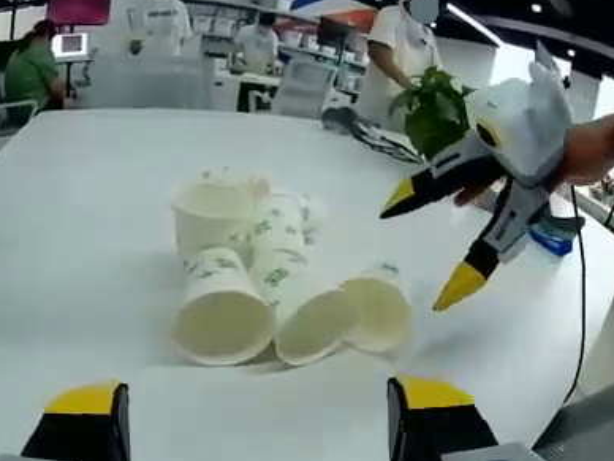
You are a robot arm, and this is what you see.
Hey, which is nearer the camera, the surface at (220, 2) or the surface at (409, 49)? the surface at (409, 49)
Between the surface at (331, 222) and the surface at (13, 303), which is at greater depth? the surface at (331, 222)
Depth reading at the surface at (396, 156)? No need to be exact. 104 centimeters
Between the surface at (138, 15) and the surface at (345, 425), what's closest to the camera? the surface at (345, 425)
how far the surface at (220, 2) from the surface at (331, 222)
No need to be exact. 534 centimeters
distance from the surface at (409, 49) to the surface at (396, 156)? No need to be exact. 81 centimeters
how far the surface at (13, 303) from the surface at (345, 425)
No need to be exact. 31 centimeters
